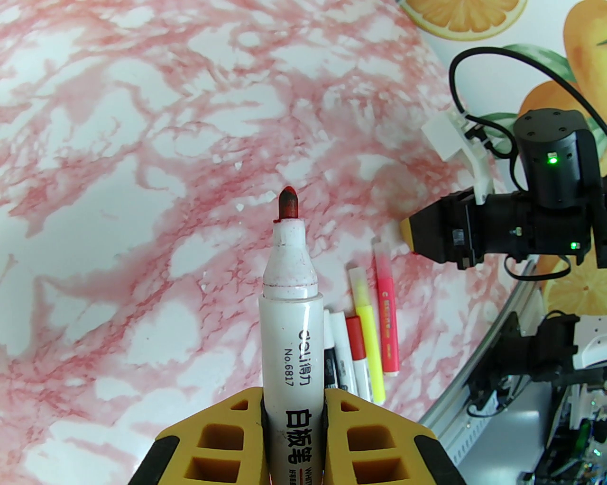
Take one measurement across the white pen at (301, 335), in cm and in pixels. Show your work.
Real span ≈ 1.5 cm
Edges: (261, 336), (323, 335)
Span in pixels = √((323 - 261)² + (336 - 335)²) = 62 px
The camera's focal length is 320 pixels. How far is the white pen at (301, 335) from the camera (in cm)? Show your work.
Depth = focal length × real span / span in pixels = 320 × 1.5 / 62 = 7.7 cm
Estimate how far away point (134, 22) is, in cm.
23.5
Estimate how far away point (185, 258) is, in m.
0.223
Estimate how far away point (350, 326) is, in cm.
26.6
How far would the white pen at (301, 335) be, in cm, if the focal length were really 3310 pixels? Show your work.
Depth = focal length × real span / span in pixels = 3310 × 1.5 / 62 = 80.1 cm
